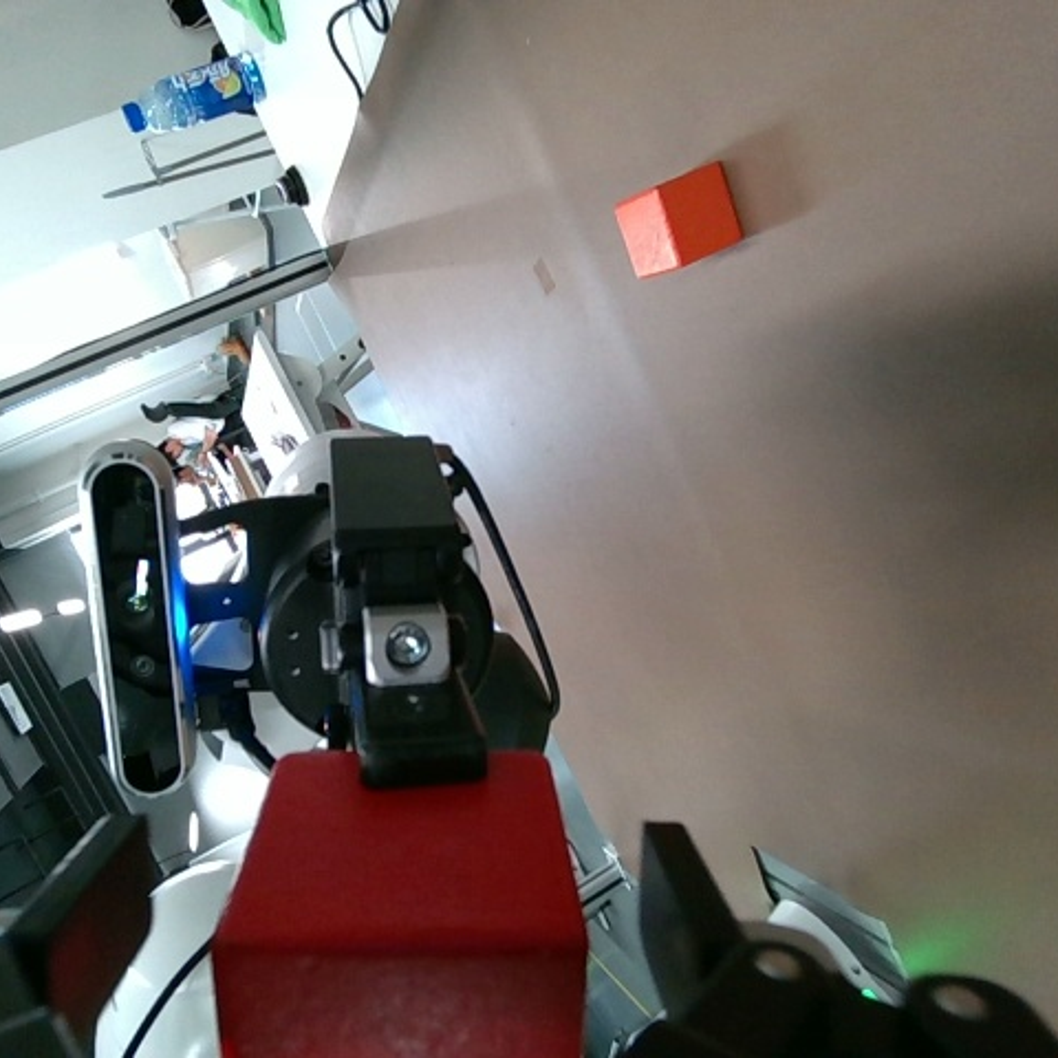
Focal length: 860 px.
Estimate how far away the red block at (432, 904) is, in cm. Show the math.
Physical size: about 7.0 cm
Endpoints: (230, 904), (578, 904)
Apparent size = 578 - 230 = 348 px
Depth = focal length * physical size / apparent size = 860 * 7.0 / 348 = 17.3 cm
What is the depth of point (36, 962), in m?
0.11
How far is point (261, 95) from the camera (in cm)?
129.9
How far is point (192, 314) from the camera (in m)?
1.33
